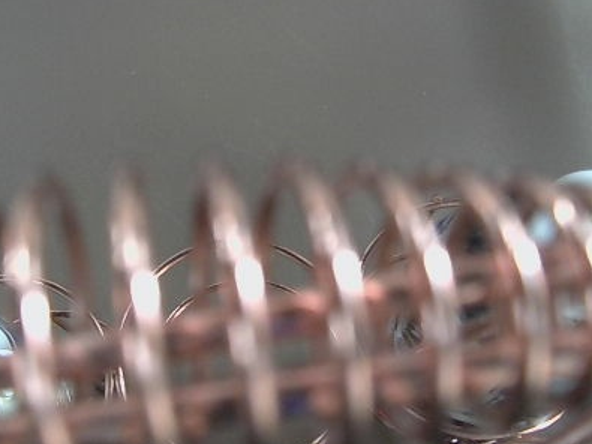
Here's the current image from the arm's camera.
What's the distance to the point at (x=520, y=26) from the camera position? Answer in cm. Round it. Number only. 44
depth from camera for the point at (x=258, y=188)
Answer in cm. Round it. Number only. 40
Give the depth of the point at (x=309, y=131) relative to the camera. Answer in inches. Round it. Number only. 16
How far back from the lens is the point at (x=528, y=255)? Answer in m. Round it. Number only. 0.17
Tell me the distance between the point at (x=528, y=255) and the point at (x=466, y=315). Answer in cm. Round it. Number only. 2
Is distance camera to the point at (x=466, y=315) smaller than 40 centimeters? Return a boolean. True
